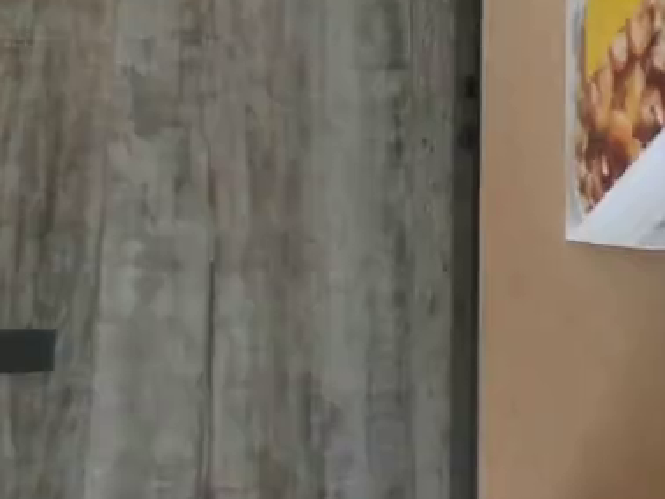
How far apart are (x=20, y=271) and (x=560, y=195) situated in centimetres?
22.9

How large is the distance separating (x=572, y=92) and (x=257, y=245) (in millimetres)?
154

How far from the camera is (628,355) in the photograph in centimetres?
37.9

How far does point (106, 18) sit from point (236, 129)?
7.8 centimetres

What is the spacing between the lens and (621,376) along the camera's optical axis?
1.237 ft

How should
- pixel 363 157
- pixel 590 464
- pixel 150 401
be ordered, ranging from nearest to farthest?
1. pixel 590 464
2. pixel 150 401
3. pixel 363 157

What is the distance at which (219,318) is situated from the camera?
0.457 metres

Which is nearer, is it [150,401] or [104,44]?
[150,401]

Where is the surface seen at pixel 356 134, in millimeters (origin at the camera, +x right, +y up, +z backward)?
(11, 52, -482)

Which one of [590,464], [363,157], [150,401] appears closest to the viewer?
[590,464]

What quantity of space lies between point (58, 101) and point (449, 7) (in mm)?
181

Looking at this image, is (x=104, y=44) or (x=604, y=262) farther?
(x=104, y=44)

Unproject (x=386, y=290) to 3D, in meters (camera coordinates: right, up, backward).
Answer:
(0.023, -0.018, -0.462)

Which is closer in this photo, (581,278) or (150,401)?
(581,278)

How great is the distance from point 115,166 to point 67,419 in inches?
4.39

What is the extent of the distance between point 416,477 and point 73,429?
0.143m

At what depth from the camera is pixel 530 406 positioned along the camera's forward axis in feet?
1.229

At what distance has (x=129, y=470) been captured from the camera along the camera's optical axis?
438 millimetres

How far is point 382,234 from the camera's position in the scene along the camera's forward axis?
46.9cm

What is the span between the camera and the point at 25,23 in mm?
494

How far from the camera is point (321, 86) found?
0.488 meters

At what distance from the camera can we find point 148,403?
17.57 inches

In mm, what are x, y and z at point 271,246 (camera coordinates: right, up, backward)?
(-26, 1, -466)
